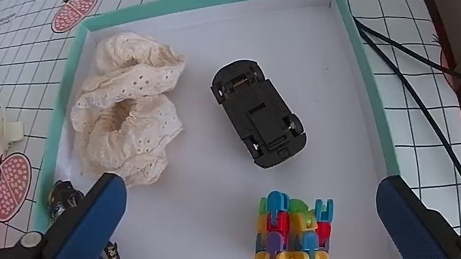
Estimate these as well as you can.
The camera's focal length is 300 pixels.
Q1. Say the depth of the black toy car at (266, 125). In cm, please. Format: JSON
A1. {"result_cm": 17.3}

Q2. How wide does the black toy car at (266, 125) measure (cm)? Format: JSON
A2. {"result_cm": 3.4}

